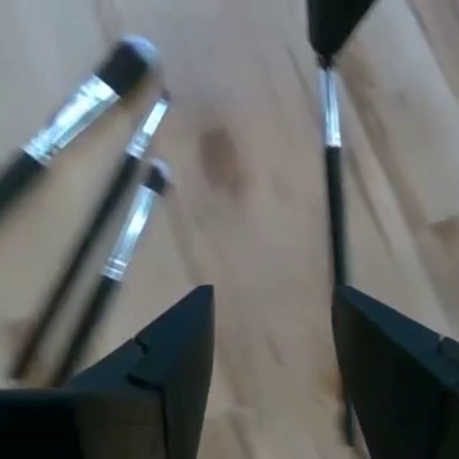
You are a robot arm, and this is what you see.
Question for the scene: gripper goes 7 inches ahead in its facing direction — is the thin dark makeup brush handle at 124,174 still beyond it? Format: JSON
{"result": false}
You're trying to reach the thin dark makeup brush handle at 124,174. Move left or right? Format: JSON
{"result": "left"}
